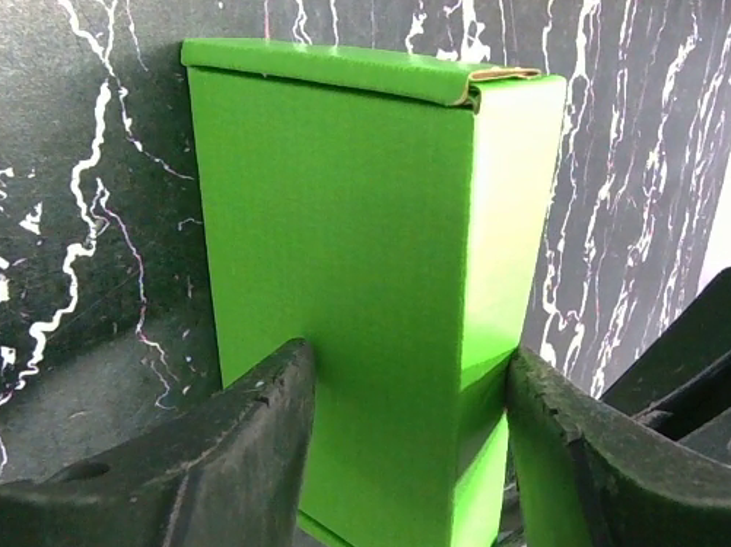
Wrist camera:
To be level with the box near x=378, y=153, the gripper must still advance 0.01 meters.
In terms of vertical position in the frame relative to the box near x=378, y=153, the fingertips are further down.
